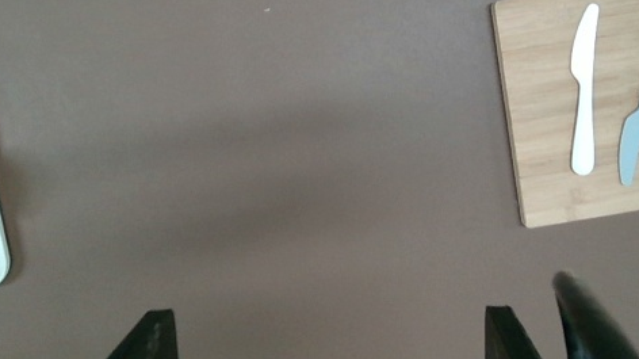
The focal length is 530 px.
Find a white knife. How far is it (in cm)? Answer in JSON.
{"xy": [585, 37], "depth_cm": 53.0}
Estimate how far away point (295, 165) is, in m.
0.56
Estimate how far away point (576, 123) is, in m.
0.54
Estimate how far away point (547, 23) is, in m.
0.53
